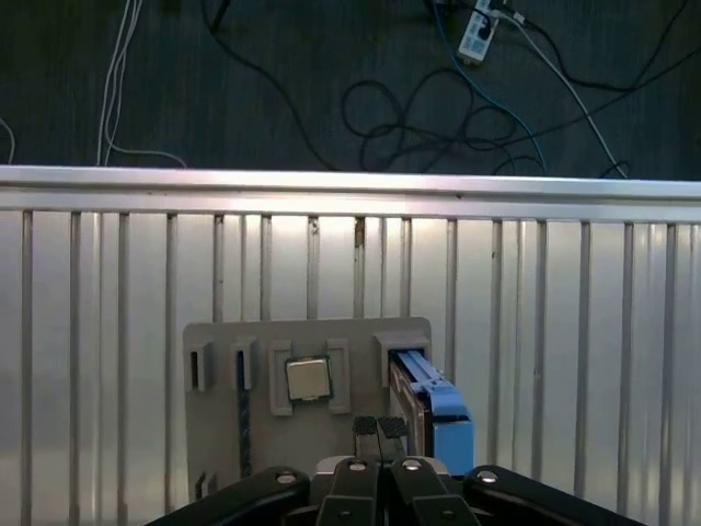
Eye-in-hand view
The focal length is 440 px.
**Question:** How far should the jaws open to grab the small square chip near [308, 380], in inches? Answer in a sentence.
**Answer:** From the image, the width of the small square chip near [308, 380] is estimated at 1.3 inches.

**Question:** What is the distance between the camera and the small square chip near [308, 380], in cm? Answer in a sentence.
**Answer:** Looking through the camera, the small square chip near [308, 380] is about 35.0 centimetres away.

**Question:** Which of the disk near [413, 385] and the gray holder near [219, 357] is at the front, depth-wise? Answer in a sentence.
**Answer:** Between the disk near [413, 385] and the gray holder near [219, 357], the one more in the foreground is the disk.

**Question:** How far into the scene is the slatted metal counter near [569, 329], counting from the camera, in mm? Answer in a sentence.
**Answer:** Looking through the camera, the slatted metal counter near [569, 329] is about 380 millimetres away.

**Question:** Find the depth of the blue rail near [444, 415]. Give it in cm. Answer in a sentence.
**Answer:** From the viewpoint of this photo, the blue rail near [444, 415] is 21.6 centimetres away.

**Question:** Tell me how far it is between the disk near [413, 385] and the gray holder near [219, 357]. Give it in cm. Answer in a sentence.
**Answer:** The actual distance between the disk near [413, 385] and the gray holder near [219, 357] is close to 18.2 centimetres.

